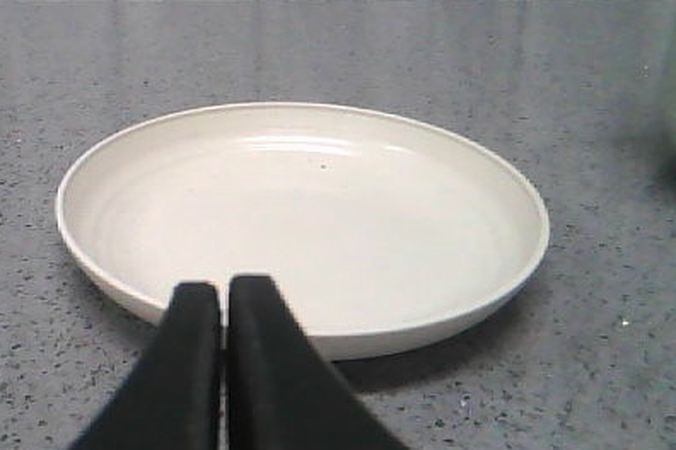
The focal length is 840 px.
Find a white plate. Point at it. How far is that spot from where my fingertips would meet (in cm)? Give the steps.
Where the fingertips would meet: at (217, 336), depth ≈ 12.0 cm
White plate: at (303, 219), depth ≈ 37.1 cm
Ahead = object depth - fingertip depth = 37.1 - 12.0 = 25.1 cm
Right of the fingertips ≈ 3.8 cm
Down from the fingertips ≈ 1.1 cm
Total distance = √(ahead² + right² + down²) = √(25.1² + 3.8² + 1.1²) = 25.4 cm
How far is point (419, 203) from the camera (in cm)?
38.0
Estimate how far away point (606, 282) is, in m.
0.336
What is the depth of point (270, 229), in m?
0.363
